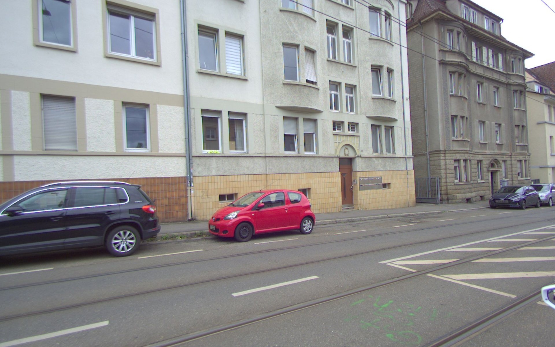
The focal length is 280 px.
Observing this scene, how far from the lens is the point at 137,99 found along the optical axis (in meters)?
10.2

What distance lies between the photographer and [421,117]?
21955 millimetres

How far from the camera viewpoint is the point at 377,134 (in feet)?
55.8

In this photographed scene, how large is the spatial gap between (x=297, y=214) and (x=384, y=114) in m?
10.4

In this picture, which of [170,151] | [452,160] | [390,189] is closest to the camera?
[170,151]

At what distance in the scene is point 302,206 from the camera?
943cm

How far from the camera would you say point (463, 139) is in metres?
22.0

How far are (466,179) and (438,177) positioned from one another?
271cm

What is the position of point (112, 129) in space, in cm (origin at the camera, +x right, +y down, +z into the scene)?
(-574, -153, 980)

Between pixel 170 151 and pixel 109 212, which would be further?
pixel 170 151

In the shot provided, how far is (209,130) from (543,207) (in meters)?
20.2

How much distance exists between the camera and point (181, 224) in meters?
9.77

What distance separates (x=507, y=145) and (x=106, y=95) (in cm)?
3244

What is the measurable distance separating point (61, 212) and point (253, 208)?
177 inches

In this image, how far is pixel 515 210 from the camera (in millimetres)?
15059

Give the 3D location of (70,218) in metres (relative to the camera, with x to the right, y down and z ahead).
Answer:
(-4.43, 0.87, 6.02)

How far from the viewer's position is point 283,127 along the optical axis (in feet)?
44.6

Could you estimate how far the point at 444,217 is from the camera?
1244cm

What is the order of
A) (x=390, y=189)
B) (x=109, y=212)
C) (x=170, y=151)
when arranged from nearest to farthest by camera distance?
(x=109, y=212) < (x=170, y=151) < (x=390, y=189)

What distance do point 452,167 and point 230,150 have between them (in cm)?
1840

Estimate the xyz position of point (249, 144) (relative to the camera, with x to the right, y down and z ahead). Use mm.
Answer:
(-1342, -1328, 12494)

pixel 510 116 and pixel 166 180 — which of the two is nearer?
pixel 166 180

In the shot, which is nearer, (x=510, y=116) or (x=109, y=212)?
(x=109, y=212)
